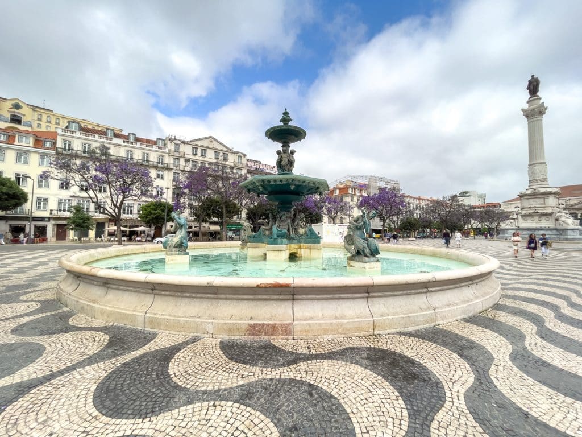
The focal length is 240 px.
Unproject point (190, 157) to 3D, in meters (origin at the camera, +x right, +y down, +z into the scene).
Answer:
(-19.93, -12.07, 47.25)

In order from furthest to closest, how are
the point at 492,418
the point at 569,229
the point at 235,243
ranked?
the point at 569,229
the point at 235,243
the point at 492,418

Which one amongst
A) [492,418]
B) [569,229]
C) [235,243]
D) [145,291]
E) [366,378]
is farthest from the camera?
[569,229]

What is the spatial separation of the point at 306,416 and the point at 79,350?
3033 mm

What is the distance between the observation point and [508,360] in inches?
113

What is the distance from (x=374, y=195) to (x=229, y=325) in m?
43.4

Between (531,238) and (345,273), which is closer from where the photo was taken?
(345,273)

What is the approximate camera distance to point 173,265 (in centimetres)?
729

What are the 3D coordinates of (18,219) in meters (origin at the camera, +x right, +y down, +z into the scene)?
(-40.21, 0.13, 35.28)

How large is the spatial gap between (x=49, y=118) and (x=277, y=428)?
78847mm

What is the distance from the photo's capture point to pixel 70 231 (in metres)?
38.3

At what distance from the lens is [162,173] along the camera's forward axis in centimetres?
4494

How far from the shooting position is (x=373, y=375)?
256cm

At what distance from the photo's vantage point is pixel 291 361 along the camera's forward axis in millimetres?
2797

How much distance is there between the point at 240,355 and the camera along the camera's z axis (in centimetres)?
293

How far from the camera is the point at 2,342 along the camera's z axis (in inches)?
129

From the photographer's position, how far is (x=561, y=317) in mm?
4344

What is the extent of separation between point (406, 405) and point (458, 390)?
654 millimetres

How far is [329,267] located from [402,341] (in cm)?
378

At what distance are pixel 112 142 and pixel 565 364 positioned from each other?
2085 inches

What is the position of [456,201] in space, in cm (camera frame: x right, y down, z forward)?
(3575, -374, 5159)

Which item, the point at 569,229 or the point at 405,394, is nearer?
the point at 405,394

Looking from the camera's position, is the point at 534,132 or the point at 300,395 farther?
the point at 534,132
